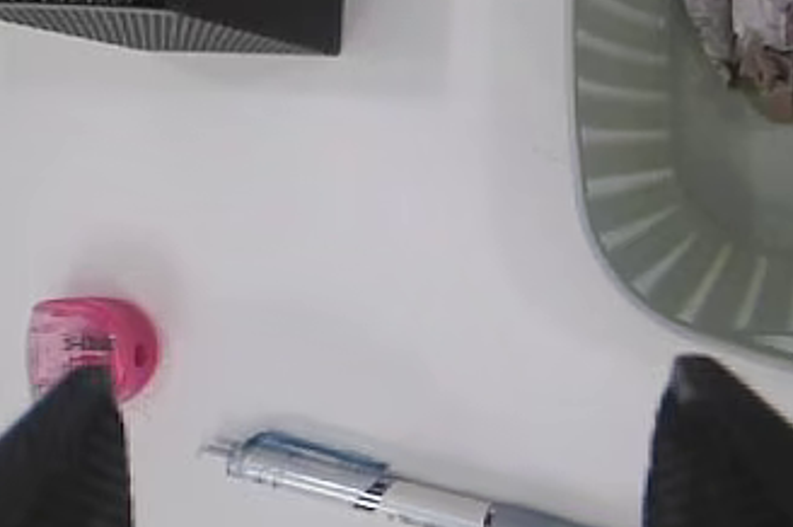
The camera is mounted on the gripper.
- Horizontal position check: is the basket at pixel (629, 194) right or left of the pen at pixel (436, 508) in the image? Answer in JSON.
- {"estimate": "right"}
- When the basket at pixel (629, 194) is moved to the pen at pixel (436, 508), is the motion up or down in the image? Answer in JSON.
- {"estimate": "down"}
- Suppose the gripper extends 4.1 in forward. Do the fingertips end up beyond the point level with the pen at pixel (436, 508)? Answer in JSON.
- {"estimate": false}
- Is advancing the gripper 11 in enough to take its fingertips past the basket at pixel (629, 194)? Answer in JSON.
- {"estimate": true}
